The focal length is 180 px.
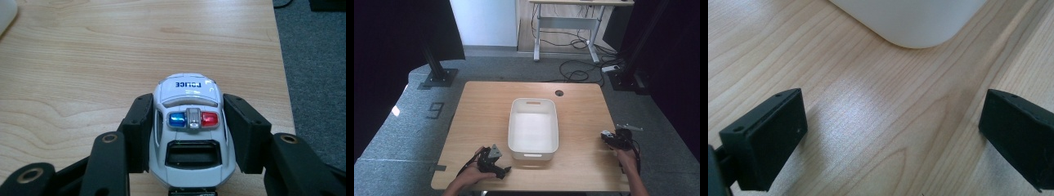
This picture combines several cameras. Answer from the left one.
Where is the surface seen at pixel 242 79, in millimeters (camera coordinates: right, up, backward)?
(61, 16, -153)

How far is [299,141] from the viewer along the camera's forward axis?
0.066m

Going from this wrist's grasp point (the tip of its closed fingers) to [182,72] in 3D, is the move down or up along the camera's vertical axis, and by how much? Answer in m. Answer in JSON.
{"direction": "up", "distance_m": 0.030}

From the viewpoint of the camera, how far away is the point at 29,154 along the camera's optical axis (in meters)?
0.144

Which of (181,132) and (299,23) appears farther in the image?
(299,23)

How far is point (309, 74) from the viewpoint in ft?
2.812

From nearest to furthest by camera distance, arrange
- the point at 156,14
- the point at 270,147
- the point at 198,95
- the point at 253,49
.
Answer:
the point at 270,147
the point at 198,95
the point at 253,49
the point at 156,14

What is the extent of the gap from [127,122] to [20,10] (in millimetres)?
284

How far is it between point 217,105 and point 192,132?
0.066 feet

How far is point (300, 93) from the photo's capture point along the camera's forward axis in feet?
2.687

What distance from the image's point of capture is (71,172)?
0.063 m

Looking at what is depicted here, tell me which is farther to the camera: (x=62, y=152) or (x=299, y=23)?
(x=299, y=23)

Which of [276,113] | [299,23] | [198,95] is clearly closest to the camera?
[198,95]

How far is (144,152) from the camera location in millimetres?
75

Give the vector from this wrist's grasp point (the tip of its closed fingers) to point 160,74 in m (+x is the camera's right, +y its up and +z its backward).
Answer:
(-0.020, 0.028, -0.053)

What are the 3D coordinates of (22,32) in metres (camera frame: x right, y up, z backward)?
(-0.187, 0.081, -0.219)

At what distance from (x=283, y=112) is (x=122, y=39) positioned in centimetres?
16.9

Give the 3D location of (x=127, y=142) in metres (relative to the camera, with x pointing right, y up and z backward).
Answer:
(-0.018, -0.018, -0.073)

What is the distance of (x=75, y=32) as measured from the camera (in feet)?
0.680

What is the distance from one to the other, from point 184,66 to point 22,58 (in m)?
0.182

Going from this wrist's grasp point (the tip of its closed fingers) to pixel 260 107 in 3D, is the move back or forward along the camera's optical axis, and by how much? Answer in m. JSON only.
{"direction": "forward", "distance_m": 0.028}

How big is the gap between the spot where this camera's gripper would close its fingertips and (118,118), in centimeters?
6.7

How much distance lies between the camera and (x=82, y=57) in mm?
187

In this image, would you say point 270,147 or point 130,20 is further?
point 130,20

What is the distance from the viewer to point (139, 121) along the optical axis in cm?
7.2

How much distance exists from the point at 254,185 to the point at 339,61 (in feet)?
3.614

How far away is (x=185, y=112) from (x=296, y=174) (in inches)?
1.76
